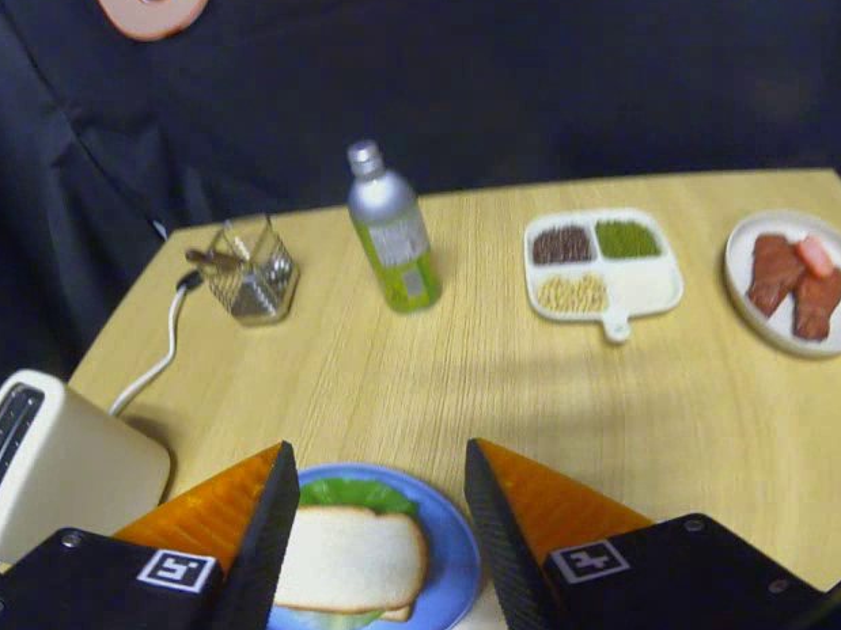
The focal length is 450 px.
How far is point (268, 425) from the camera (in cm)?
40.8
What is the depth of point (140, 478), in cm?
33.2
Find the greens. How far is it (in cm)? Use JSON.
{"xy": [355, 493], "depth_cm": 30.6}
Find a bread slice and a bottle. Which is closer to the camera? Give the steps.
Bread slice: pixel (352, 560), depth ≈ 25.2 cm
Bottle: pixel (393, 228), depth ≈ 38.8 cm
Compare the depths: 25.2 < 38.8
Answer: bread slice
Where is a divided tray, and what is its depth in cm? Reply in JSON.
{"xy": [602, 268], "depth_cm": 42.2}
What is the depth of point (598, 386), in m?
0.338
